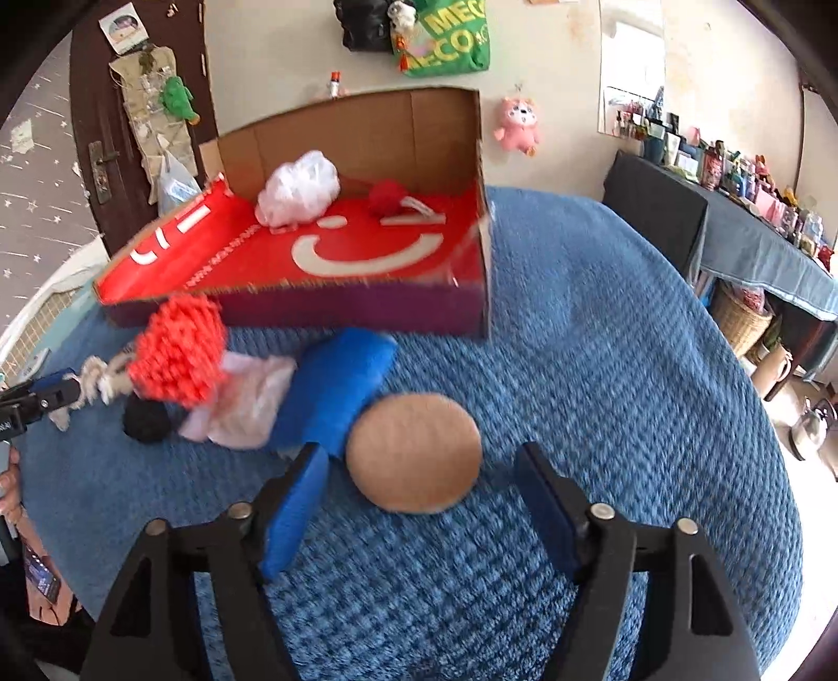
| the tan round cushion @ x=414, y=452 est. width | 52 mm |
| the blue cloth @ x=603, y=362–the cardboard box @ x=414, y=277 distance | 111 mm |
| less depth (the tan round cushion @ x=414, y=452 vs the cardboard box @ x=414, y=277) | the tan round cushion |
